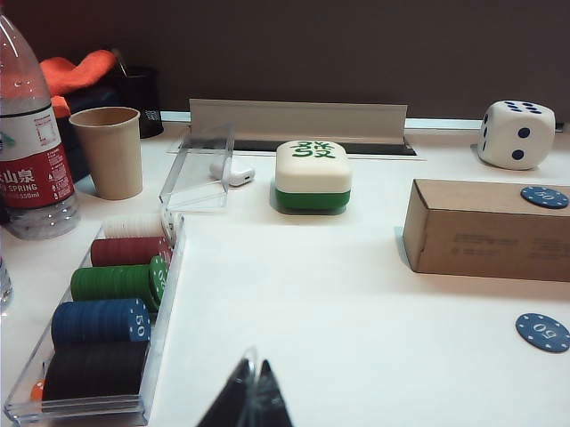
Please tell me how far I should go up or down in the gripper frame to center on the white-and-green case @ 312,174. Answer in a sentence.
Go 95 mm down.
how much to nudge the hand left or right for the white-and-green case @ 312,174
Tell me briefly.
27 mm right, roughly.
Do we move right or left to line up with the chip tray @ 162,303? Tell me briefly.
Going by the photo, left.
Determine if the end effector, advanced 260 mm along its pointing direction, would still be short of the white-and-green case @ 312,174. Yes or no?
Yes
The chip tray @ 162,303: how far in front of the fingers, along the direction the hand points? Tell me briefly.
169 mm.
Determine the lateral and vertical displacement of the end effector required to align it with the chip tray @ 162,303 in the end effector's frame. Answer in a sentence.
Move 90 mm left and 127 mm down.
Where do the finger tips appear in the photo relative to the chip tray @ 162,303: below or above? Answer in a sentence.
The finger tips appear below the chip tray @ 162,303 in the photo.
